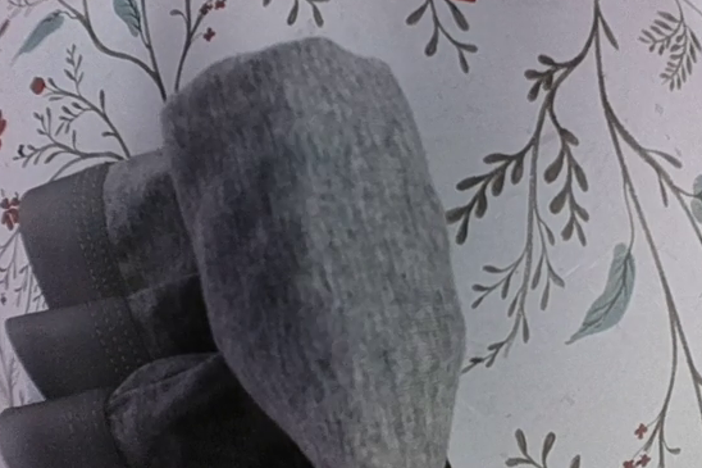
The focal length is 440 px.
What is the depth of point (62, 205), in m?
0.094
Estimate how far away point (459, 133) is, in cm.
10.5
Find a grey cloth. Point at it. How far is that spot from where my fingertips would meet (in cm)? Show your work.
Where the fingertips would meet: pixel (391, 452), depth: about 9.4 cm
Grey cloth: pixel (311, 210), depth: about 5.9 cm
Ahead = object depth - fingertip depth = 5.9 - 9.4 = -3.5 cm
Right of the fingertips: about -1.1 cm
Down from the fingertips: about -5.5 cm
Distance = sqrt(ahead^2 + right^2 + down^2) = sqrt((-3.5)^2 + (-1.1)^2 + (-5.5)^2) = 6.6 cm
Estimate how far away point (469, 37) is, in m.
0.106
